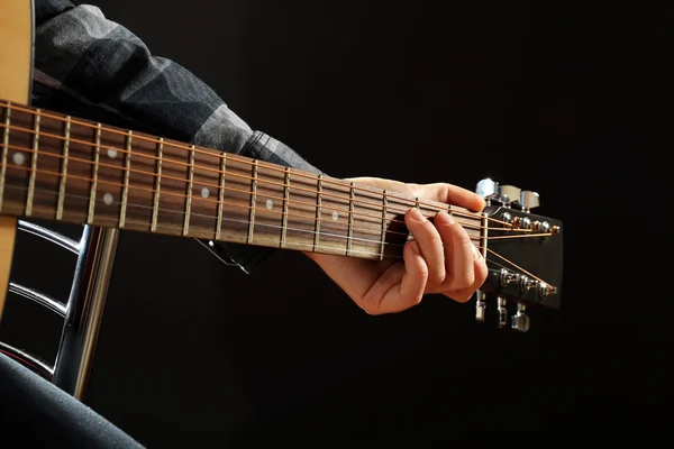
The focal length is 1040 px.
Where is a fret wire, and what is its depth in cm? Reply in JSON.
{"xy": [33, 163], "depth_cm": 54.5}
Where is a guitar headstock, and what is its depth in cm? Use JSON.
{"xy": [519, 254], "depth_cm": 79.9}
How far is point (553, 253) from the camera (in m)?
0.823
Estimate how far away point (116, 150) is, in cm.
57.4
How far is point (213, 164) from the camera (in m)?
0.613
